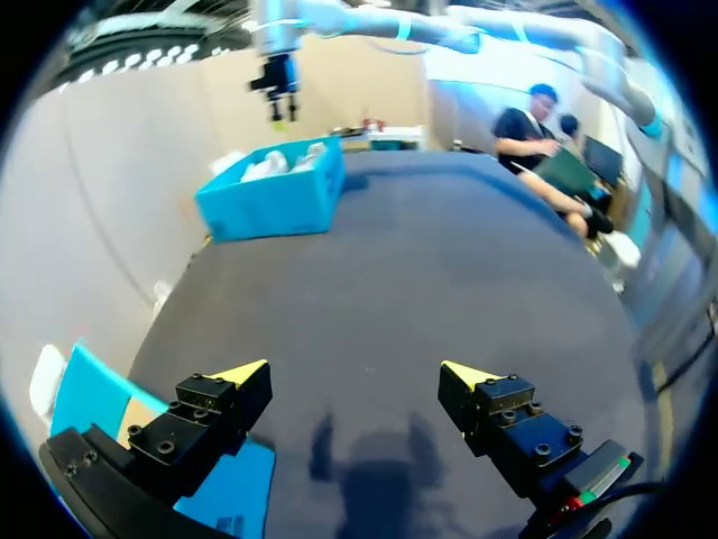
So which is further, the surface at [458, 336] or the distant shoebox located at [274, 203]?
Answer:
Between the distant shoebox located at [274, 203] and the surface at [458, 336], the one that lies farther from the camera is the distant shoebox located at [274, 203].
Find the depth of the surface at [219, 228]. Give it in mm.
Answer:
The z-distance from the camera to the surface at [219, 228] is 489mm.
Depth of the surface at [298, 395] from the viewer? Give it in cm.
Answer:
From the lens, the surface at [298, 395] is about 24.8cm away.
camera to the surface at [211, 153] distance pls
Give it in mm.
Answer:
The estimated depth of the surface at [211, 153] from the camera is 1837mm.
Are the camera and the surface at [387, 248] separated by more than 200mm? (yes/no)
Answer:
Yes
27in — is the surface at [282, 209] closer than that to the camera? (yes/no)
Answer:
Yes
